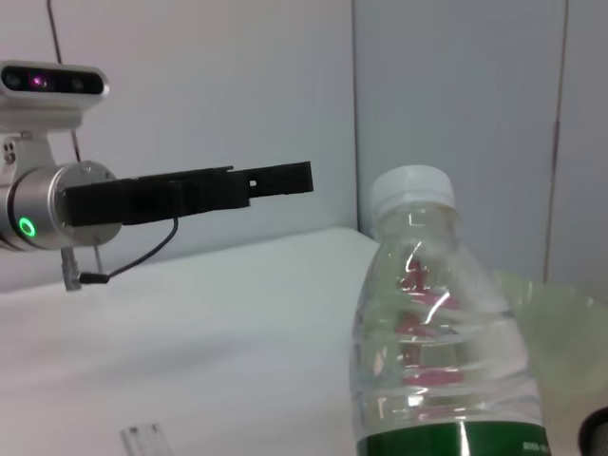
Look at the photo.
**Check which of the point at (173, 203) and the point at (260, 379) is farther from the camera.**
point at (260, 379)

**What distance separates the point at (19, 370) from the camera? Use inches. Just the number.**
22.1

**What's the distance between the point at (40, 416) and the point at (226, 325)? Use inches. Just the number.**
8.0

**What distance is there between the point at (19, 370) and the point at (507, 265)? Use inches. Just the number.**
20.2

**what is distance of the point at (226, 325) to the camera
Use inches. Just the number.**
24.8

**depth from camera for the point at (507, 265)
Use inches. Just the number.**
25.0

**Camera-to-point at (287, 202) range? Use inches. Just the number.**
34.6

